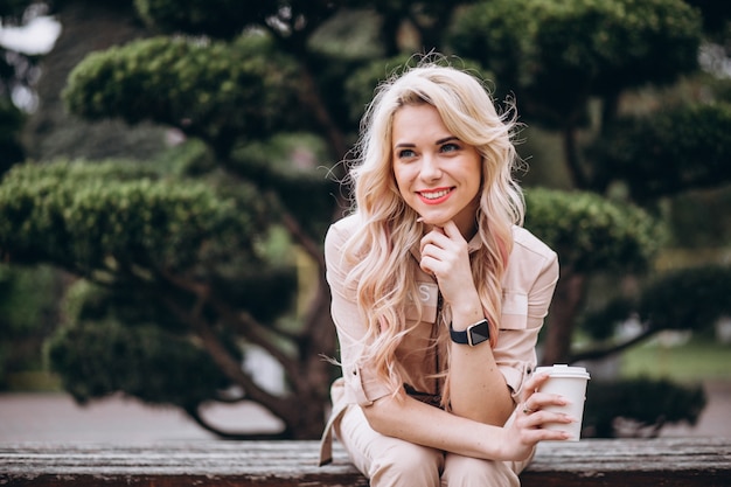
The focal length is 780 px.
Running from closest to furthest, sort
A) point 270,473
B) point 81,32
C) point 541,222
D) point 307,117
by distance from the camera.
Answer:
point 270,473, point 541,222, point 307,117, point 81,32

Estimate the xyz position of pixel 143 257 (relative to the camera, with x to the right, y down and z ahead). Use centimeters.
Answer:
(-113, 7, 396)

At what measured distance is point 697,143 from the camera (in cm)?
405

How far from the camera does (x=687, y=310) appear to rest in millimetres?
4660

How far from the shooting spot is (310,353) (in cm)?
502

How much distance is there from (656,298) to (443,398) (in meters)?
2.96

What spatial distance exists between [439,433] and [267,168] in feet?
12.1

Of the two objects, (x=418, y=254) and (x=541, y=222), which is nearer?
(x=418, y=254)

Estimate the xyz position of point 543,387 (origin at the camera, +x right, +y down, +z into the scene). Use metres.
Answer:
(0.45, 0.37, 1.99)

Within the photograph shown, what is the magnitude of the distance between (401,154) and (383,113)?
13cm

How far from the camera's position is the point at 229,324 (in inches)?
187

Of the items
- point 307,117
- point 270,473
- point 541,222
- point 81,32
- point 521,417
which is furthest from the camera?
point 81,32

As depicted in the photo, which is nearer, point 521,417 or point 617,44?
point 521,417

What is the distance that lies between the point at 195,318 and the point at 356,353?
2435mm

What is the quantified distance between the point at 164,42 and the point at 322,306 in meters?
1.97

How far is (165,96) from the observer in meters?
3.99

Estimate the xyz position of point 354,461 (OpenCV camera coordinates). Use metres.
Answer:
(-0.03, 0.68, 2.44)

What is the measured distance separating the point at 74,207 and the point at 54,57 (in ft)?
12.6

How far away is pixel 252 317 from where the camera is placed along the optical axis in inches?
221

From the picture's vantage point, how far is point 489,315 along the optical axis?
221cm

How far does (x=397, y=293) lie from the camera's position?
7.36 ft

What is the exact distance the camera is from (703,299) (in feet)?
15.2

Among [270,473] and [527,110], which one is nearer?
[270,473]
